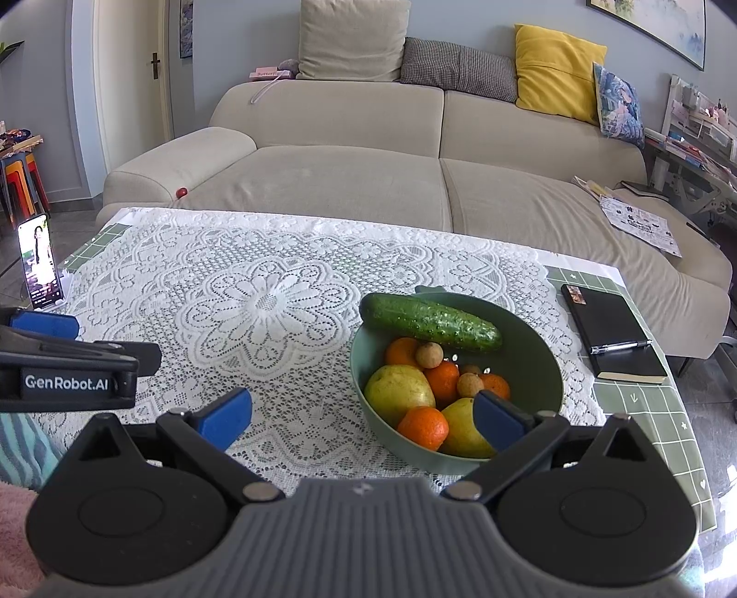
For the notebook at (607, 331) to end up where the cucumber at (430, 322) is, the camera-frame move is 30.9 cm to the left, 2.2 cm up and 11.3 cm back.
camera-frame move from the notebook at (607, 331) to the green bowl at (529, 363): 20.1 cm to the left, 2.1 cm down and 10.6 cm back
